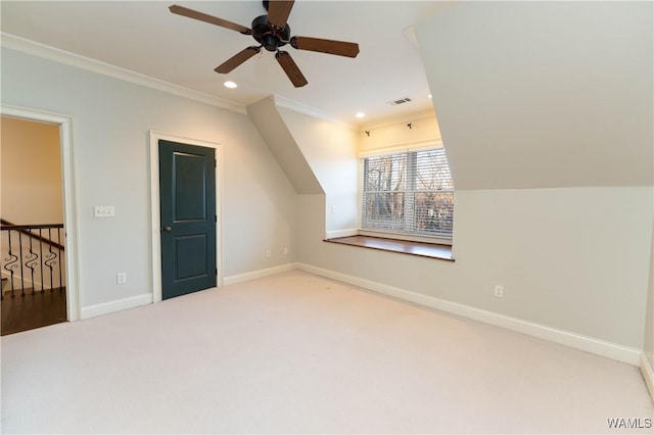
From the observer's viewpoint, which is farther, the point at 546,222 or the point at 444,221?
the point at 444,221

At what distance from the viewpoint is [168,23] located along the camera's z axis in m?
2.24

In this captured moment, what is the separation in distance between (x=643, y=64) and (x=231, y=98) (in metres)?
3.96

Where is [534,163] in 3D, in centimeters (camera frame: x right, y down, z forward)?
(187, -48, 252)

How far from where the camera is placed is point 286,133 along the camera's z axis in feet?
13.5

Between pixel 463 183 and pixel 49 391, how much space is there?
385 centimetres

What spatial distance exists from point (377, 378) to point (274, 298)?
1.90 metres

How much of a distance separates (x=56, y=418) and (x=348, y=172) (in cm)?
444

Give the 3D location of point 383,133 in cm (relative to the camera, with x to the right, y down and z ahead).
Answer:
(99, -147, 487)

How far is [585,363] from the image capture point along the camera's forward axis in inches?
89.0

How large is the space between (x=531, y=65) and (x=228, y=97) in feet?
11.1

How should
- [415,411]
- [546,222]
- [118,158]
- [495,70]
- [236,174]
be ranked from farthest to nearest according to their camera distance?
[236,174], [118,158], [546,222], [495,70], [415,411]

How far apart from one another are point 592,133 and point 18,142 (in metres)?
7.09

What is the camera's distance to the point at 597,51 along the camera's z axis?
1.75m

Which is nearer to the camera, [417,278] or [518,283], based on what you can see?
[518,283]

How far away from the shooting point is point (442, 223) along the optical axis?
4.25m

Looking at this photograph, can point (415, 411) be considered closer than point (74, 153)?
Yes

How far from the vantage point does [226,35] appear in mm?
2361

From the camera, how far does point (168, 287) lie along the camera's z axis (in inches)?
141

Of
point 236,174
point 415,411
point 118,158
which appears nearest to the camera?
point 415,411

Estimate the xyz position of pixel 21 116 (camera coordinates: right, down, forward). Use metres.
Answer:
(-2.81, -0.93, 2.58)

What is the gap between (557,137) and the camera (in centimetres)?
228

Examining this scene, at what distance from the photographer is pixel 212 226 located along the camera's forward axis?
3959 millimetres
